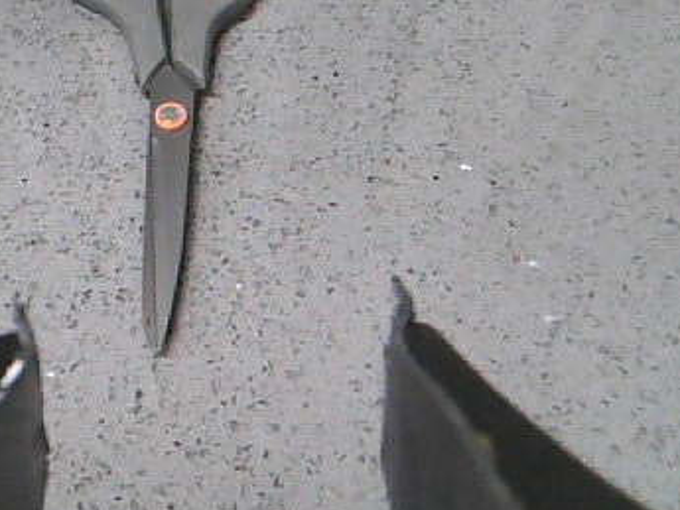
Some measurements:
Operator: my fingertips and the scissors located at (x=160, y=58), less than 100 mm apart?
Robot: No
